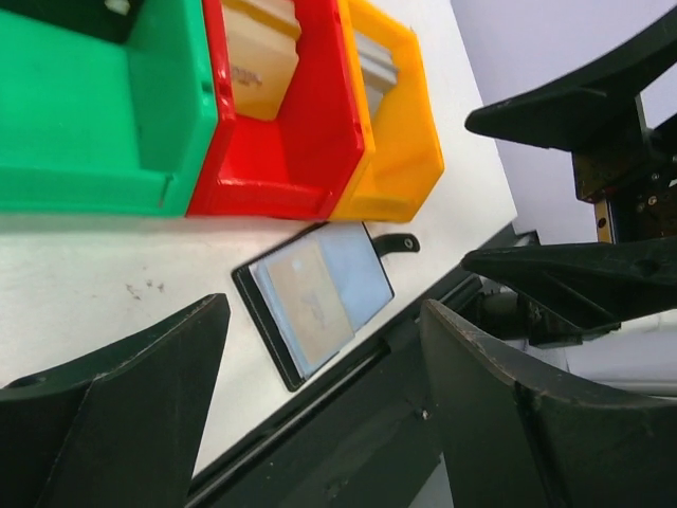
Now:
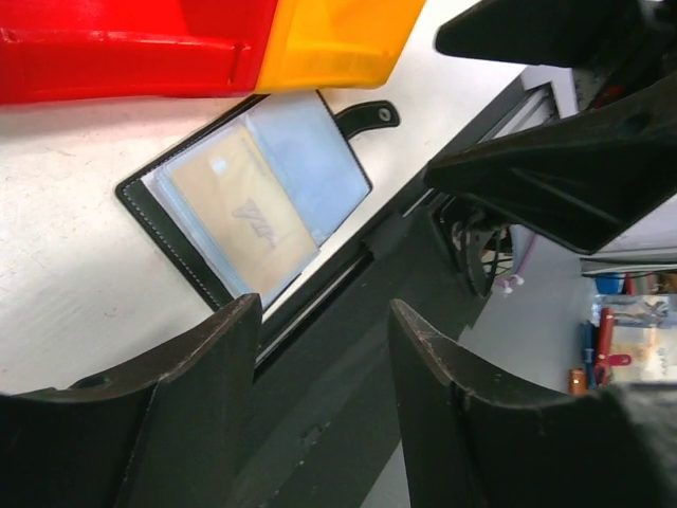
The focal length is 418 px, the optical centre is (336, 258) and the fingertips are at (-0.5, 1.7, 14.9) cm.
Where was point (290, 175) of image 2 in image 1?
[340, 278]
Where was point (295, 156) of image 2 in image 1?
[344, 265]
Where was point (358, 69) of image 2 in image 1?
[392, 210]
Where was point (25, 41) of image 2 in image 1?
[224, 183]
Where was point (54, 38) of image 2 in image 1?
[235, 183]
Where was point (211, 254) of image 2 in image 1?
[283, 325]
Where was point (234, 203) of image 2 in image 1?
[303, 292]
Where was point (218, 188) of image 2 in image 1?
[294, 280]
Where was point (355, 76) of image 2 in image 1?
[390, 215]
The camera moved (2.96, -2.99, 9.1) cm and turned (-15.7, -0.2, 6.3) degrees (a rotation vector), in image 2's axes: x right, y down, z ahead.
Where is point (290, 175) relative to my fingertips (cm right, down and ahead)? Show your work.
In image 1: (340, 278)
Lens distortion: small
Without the rotation = (340, 278) rotated by (15.7, 0.2, -6.3) degrees = (337, 161)
Parallax in x = 337 - 290 = 47 px
Pixels from centre = 337 - 336 = 1 px
Depth = (focal length * move right - pixels from centre * move ahead) / parallax = (418 * 2.96 - 1 * 9.1) / 47 = (1237.28 - 9.1) / 47 = 1228.18 / 47 = 26.1 cm
Right of the camera = (x - centre x) * depth / focal length = (290 - 336) * 26.1 / 418 = -2.9 cm
Down from the camera = (y - centre y) * depth / focal length = (175 - 258) * 26.1 / 418 = -5.2 cm
Offset = (right, down, depth) - fingertips = (-2.9, -5.2, 26.1) - (-0.5, 1.7, 14.9) = (-2.4, -6.9, 11.2) cm
Between the fingers? no
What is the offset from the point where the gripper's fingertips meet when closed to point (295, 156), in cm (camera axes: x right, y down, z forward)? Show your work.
In image 1: (344, 265)
Lens distortion: small
Without the rotation = (344, 265) rotated by (15.7, 0.2, -6.3) degrees = (340, 147)
Parallax in x = 340 - 295 = 45 px
Pixels from centre = 340 - 336 = 4 px
Depth = (focal length * move right - pixels from centre * move ahead) / parallax = (418 * 2.96 - 4 * 9.1) / 45 = (1237.28 - 36.4) / 45 = 1200.88 / 45 = 26.7 cm
Right of the camera = (x - centre x) * depth / focal length = (295 - 336) * 26.7 / 418 = -2.6 cm
Down from the camera = (y - centre y) * depth / focal length = (156 - 258) * 26.7 / 418 = -6.5 cm
Offset = (right, down, depth) - fingertips = (-2.6, -6.5, 26.7) - (-0.5, 1.7, 14.9) = (-2.1, -8.2, 11.8) cm
Between the fingers? no
